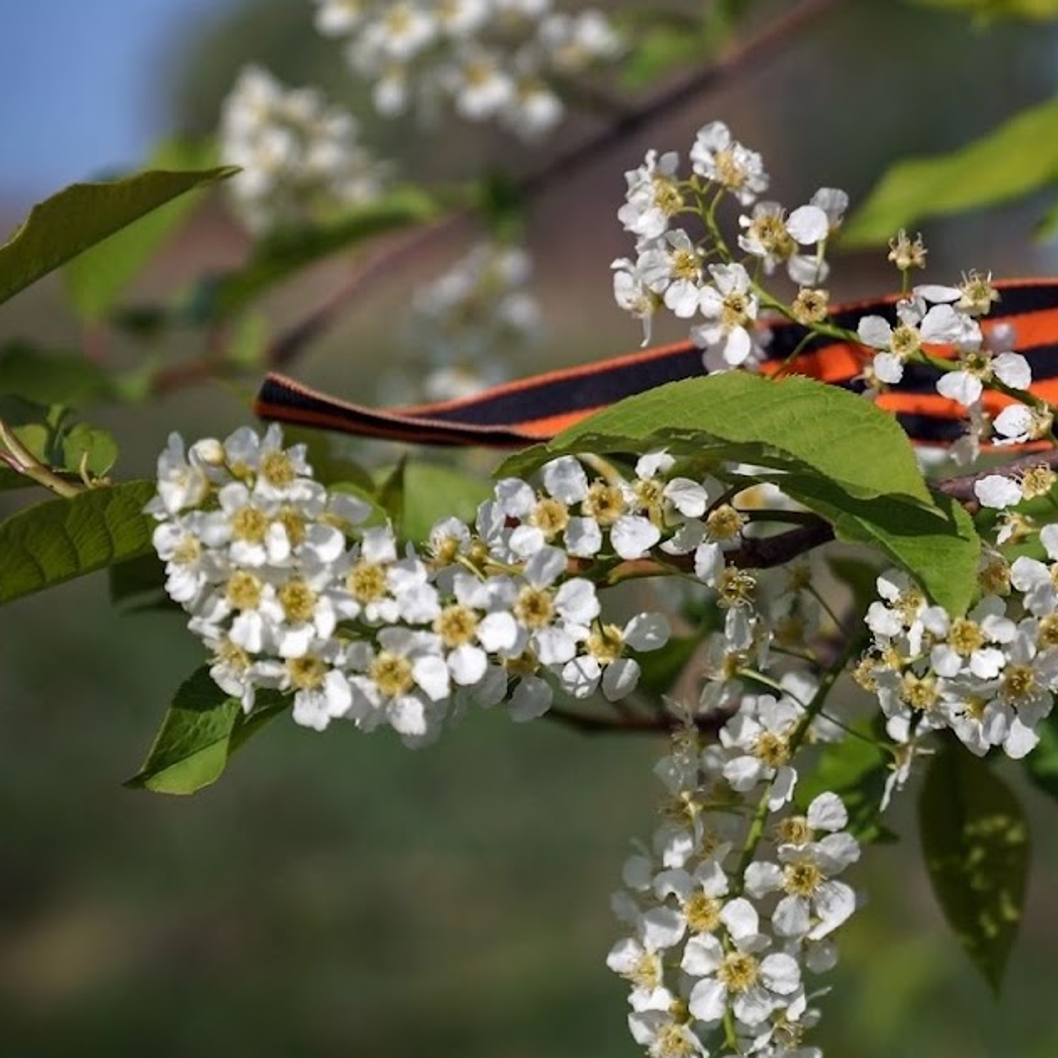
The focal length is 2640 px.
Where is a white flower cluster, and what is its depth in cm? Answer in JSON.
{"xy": [410, 602], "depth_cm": 44.9}
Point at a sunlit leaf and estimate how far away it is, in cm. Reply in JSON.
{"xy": [73, 232], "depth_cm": 50.9}
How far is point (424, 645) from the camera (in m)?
0.45
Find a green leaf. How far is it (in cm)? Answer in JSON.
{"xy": [808, 460], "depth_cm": 45.2}
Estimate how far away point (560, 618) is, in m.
0.47
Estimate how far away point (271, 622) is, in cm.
45.0
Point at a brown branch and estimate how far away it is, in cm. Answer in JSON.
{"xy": [1018, 467], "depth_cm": 49.8}
